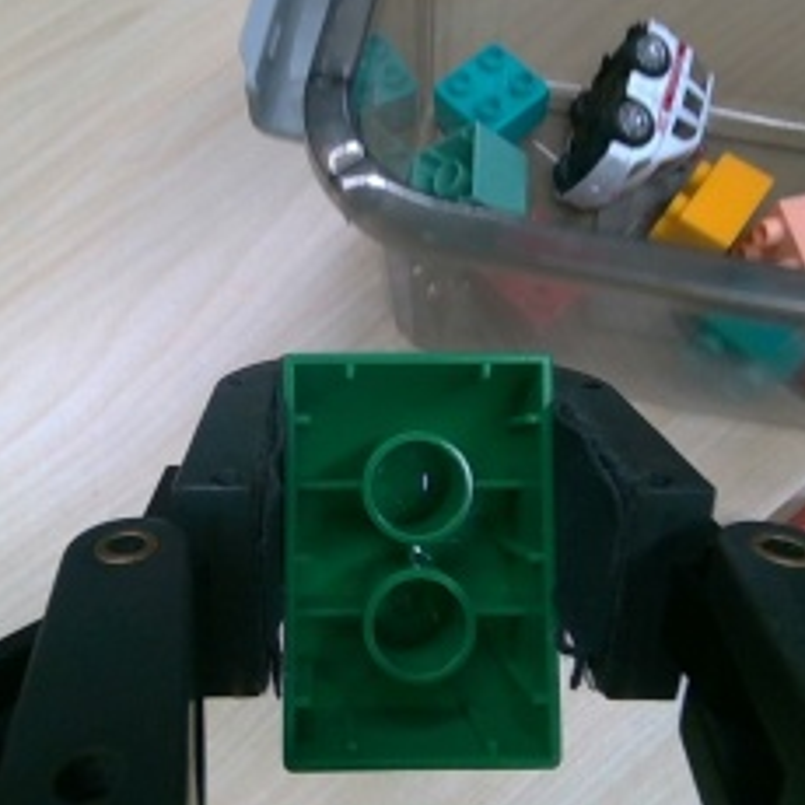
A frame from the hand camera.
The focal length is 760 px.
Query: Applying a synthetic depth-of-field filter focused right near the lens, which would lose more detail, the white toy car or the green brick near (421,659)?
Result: the white toy car
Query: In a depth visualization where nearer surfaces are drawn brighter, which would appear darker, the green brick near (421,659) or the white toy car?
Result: the white toy car
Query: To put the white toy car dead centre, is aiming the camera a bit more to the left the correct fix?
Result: no
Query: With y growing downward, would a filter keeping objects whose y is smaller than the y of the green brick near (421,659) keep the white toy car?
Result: yes
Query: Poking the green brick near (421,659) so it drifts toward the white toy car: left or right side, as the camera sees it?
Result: left
